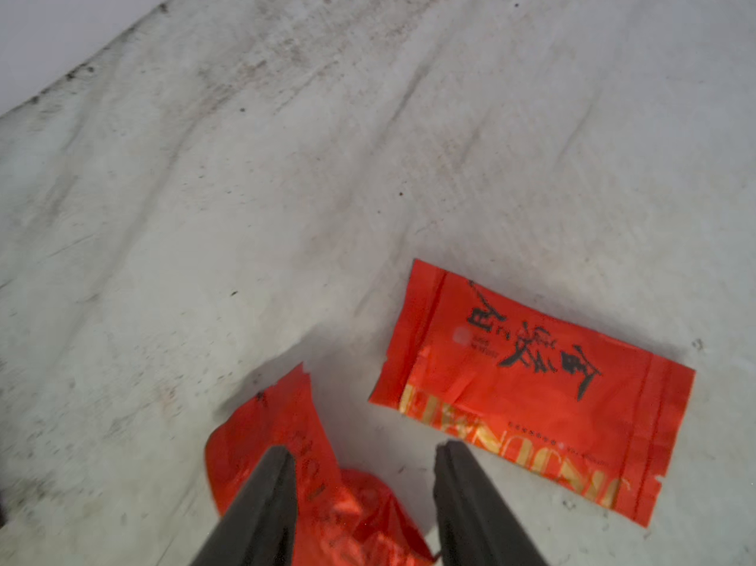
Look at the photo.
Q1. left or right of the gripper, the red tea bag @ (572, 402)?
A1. right

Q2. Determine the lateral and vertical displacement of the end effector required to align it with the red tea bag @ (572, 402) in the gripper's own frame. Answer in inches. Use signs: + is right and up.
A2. 3.0, -1.1

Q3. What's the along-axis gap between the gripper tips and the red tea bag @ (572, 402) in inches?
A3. 1.7

